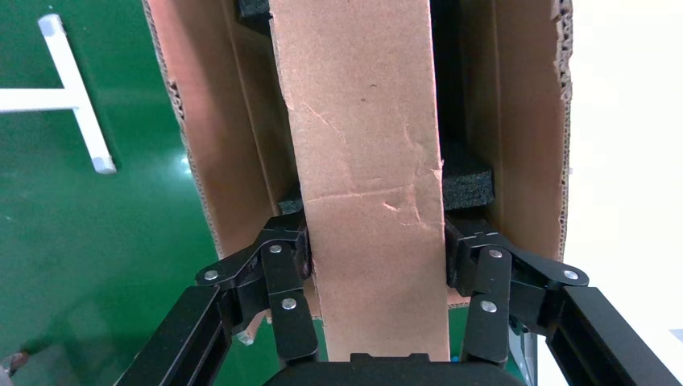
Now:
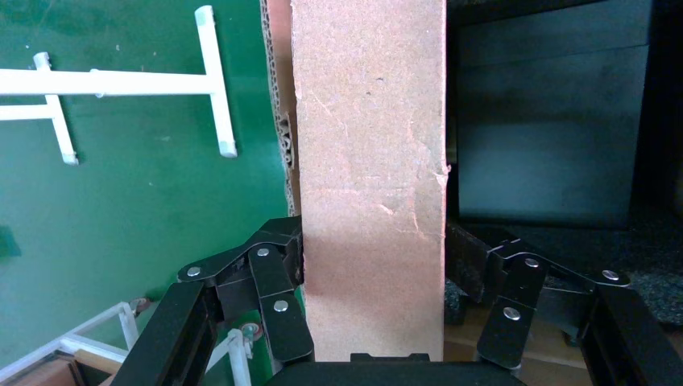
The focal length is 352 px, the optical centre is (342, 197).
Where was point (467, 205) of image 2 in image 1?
hidden
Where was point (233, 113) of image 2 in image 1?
[104, 127]
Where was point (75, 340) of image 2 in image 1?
out of view
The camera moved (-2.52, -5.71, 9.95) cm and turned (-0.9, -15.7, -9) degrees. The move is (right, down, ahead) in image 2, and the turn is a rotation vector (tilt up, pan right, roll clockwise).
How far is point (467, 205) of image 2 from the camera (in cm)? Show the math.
In image 1: hidden, so can't triangulate
Estimated depth: about 40.5 cm
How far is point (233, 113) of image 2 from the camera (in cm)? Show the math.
In image 1: (104, 127)
Lens distortion: small
Corrected for the turn = (104, 127) rotated by (0.9, 15.7, 9) degrees = (236, 105)
Disparity in y = 105 - 113 = -8 px, too small to triangulate
Estimated depth: about 123.9 cm
